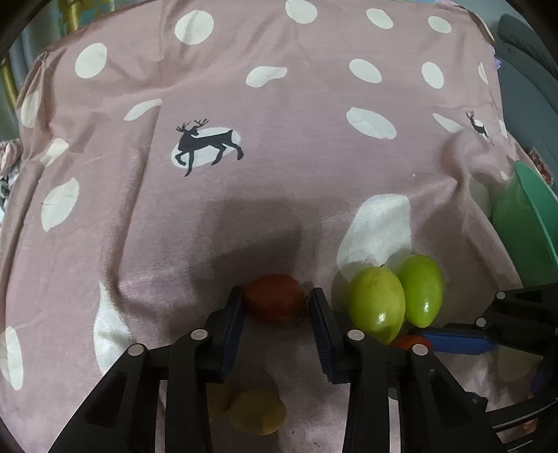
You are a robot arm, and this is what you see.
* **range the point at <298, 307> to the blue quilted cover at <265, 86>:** Not visible.
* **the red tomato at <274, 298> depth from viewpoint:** 4.1 in.
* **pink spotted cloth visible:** True.
